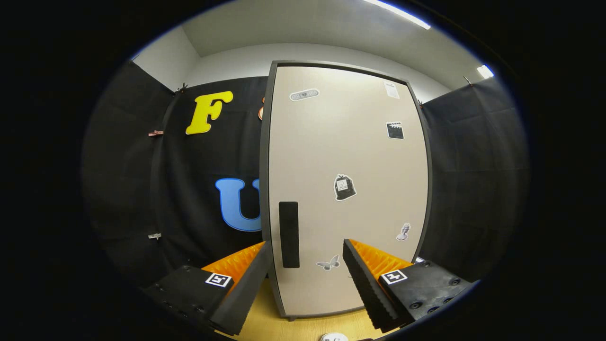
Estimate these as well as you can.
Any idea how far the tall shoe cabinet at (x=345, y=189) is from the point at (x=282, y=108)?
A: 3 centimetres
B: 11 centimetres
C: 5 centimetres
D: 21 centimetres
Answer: D
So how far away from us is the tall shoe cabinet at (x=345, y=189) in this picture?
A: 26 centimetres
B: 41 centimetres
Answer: A
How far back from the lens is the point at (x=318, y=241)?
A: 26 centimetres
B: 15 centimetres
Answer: A
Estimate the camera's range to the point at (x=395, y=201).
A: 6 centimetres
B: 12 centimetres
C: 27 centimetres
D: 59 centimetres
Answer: C
